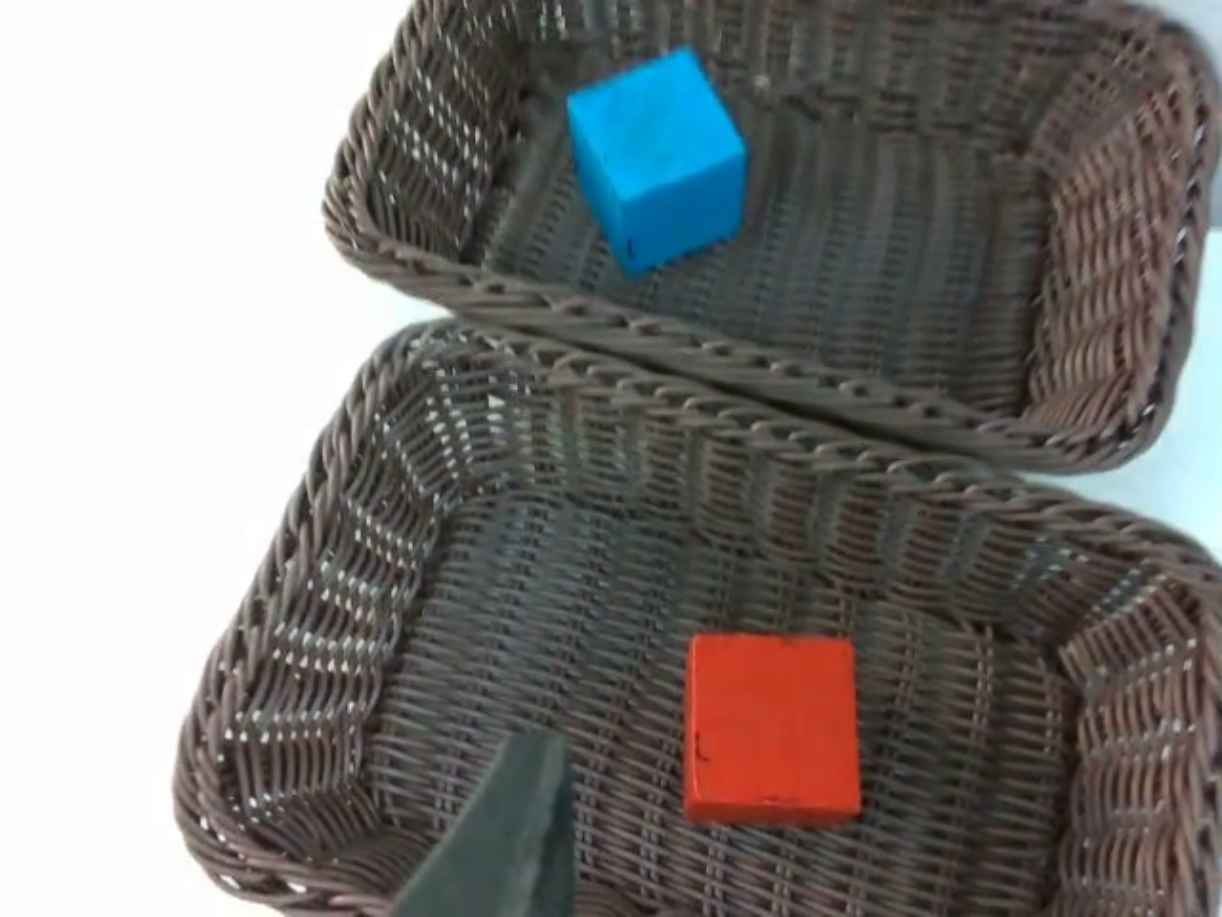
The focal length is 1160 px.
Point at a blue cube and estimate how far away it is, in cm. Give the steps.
Pixel: (653, 155)
Edge pixels: (624, 72), (697, 249)
Size in the image = √((697 − 624)² + (249 − 72)²) = 191 px
Physical size ≈ 6.9 cm
Depth = focal length × physical size / size in the image = 1160 × 6.9 / 191 = 41.9 cm
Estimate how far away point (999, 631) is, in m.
0.396
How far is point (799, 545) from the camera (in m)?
0.401
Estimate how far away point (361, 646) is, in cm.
39.4
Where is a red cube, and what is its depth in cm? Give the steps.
Pixel: (774, 726)
Edge pixels: (772, 635), (772, 824)
Size in the image = 824 − 635 = 189 px
Physical size ≈ 5.6 cm
Depth = focal length × physical size / size in the image = 1160 × 5.6 / 189 = 34.4 cm
